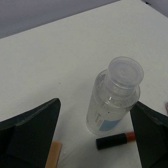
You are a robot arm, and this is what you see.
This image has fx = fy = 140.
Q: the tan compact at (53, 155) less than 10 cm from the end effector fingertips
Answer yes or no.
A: Yes
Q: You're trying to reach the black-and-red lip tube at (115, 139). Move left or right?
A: Right
